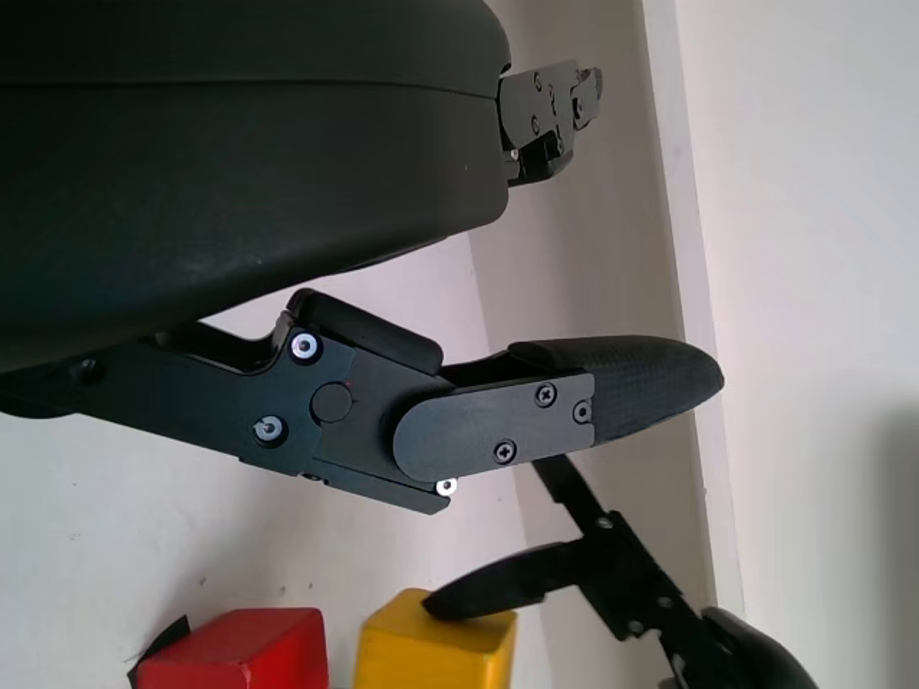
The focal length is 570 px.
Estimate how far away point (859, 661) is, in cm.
55.7
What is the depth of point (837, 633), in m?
0.551
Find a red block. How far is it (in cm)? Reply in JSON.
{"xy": [237, 653], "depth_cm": 17.6}
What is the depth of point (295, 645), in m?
0.194
